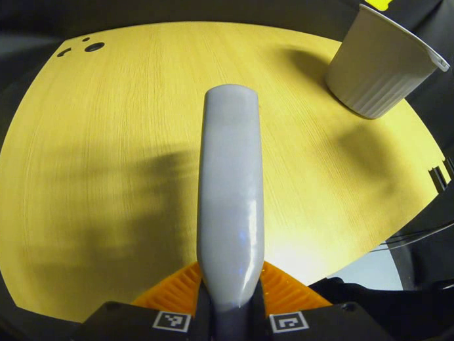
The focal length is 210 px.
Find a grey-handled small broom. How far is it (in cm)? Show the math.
Pixel: (231, 189)
Opposite edges: (197, 241), (264, 241)
Size in pixels = 264 - 197 = 67 px
Physical size ≈ 3.5 cm
Distance from the camera = focal length × physical size / size in pixels = 210 × 3.5 / 67 = 11.0 cm
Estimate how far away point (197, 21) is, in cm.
45.7
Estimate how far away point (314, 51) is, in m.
0.470
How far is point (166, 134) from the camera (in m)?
0.267
